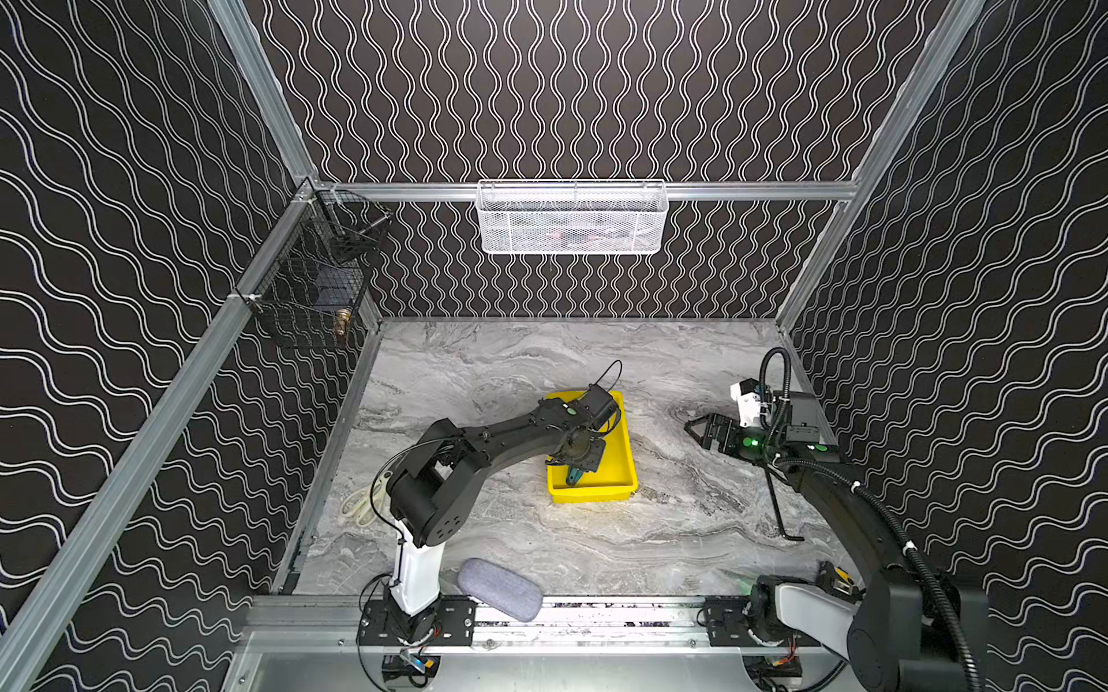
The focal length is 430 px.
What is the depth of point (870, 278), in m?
0.92
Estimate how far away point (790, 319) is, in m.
1.23
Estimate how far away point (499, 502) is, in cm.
90.0
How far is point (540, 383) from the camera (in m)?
1.08
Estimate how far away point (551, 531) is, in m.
0.86
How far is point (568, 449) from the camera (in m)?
0.69
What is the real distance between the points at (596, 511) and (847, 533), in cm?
47.0
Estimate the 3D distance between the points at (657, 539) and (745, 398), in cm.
32.8
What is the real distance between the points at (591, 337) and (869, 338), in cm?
63.4
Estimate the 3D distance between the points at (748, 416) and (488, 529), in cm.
54.5
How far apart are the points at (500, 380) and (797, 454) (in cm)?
69.2
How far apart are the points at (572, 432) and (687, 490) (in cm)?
39.5
